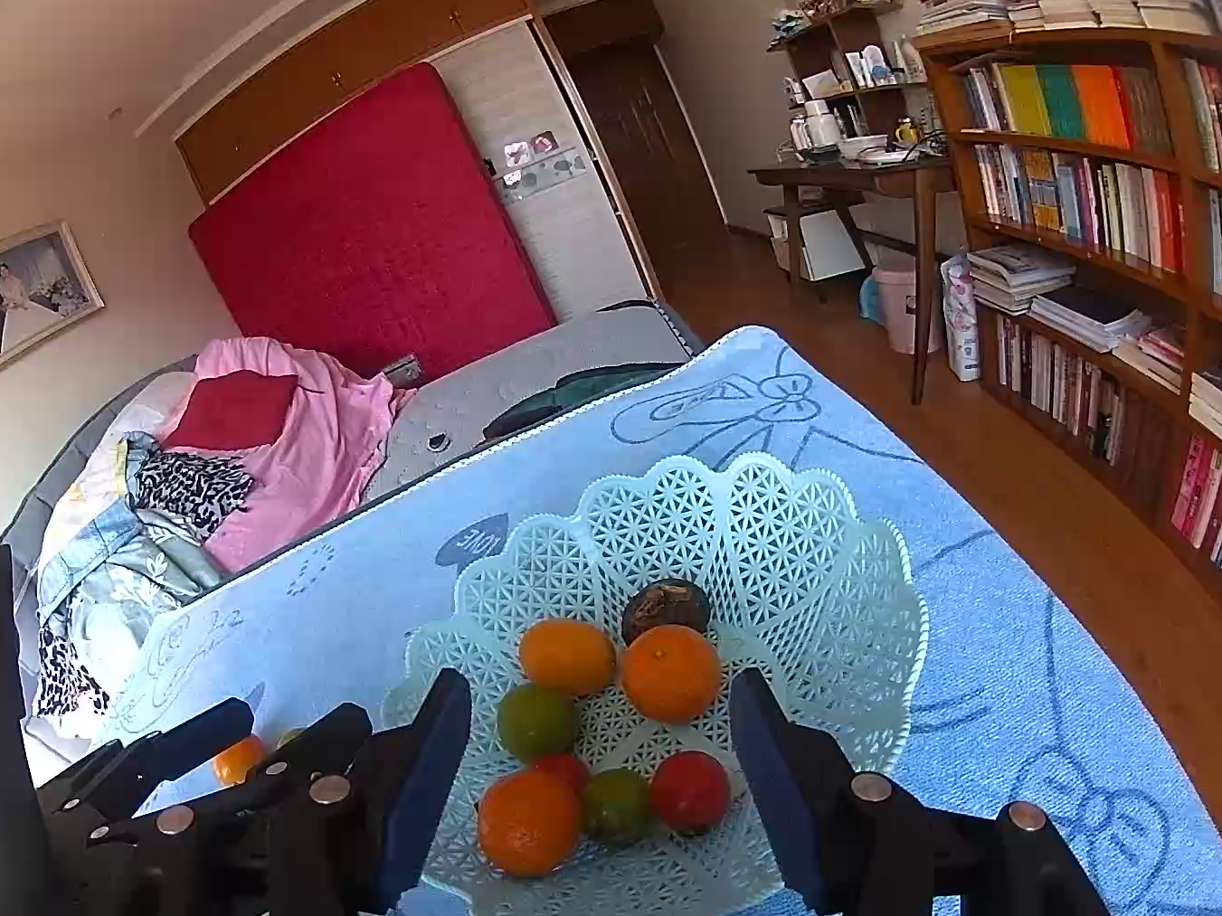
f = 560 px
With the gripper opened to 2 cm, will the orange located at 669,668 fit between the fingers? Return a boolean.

false

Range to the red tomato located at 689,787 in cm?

roughly 17.1 cm

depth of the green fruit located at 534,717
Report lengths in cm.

roughly 21.9 cm

